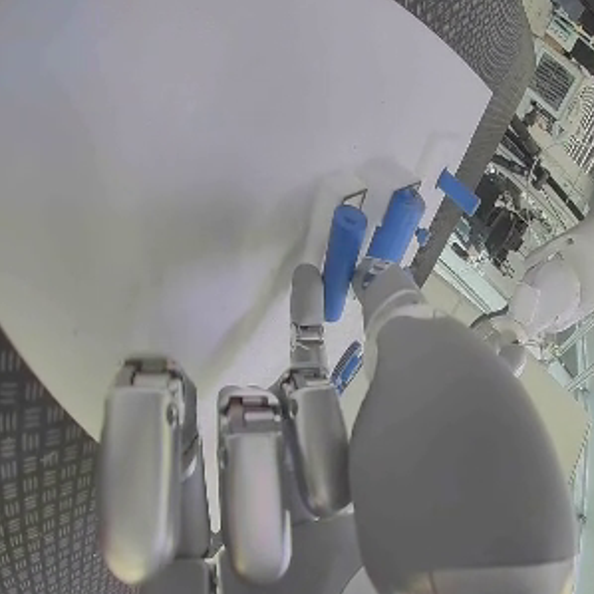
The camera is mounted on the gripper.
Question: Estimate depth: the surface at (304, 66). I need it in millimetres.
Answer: 77 mm

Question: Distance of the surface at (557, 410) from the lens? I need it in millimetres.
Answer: 871 mm

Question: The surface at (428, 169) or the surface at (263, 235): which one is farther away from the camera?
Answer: the surface at (428, 169)

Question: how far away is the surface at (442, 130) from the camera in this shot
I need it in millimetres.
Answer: 182 mm

